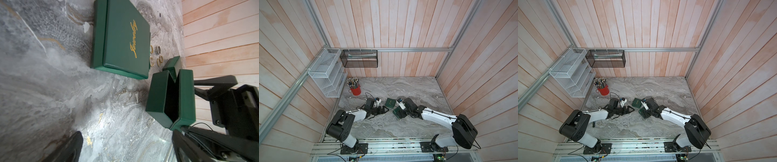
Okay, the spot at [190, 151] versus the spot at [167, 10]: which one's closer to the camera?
the spot at [190, 151]

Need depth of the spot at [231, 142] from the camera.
about 11.7 cm

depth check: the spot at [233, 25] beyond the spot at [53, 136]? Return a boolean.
true

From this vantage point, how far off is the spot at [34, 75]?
about 7.3 cm

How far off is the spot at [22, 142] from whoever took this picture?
about 6.8 cm

